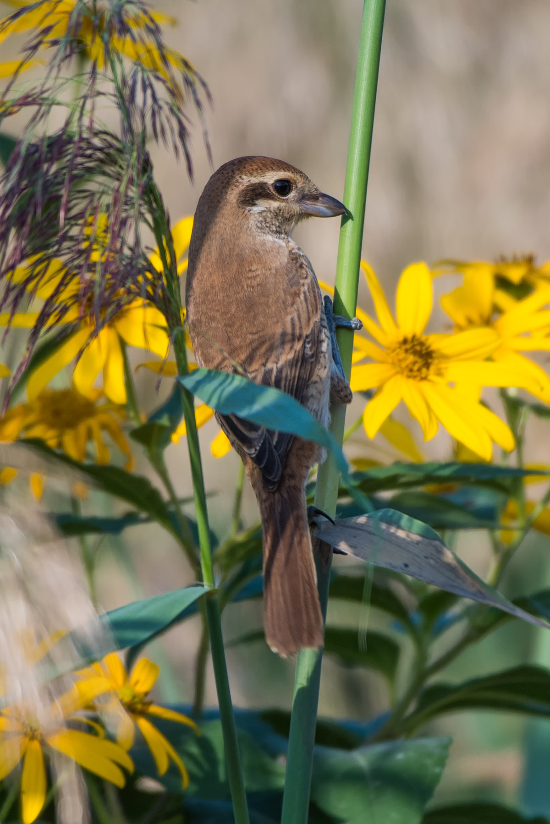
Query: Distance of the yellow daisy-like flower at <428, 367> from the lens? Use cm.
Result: It's 44.8 centimeters away.
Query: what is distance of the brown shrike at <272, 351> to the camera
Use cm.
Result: It's 41.6 centimeters away.
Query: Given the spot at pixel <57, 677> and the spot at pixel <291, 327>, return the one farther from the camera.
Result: I think the spot at pixel <291, 327>.
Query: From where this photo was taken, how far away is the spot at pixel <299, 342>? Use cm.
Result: Looks like 41.7 centimeters.
